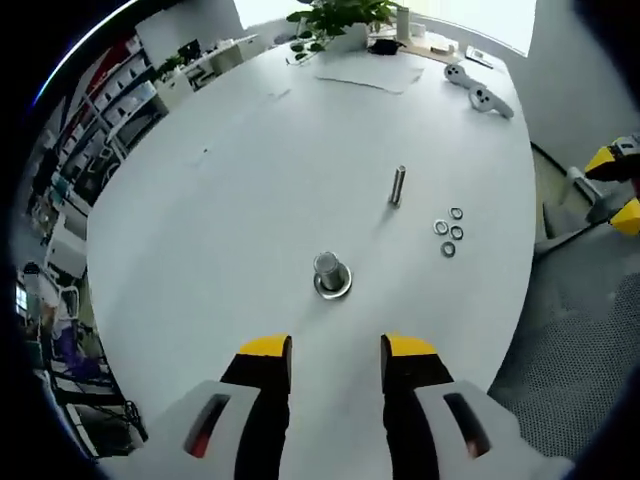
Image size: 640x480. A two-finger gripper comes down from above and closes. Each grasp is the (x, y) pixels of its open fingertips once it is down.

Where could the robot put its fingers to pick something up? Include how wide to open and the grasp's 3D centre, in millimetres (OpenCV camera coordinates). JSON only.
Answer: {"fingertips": [[320, 250], [341, 300]], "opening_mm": 49, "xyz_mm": [-2, 27, 182]}

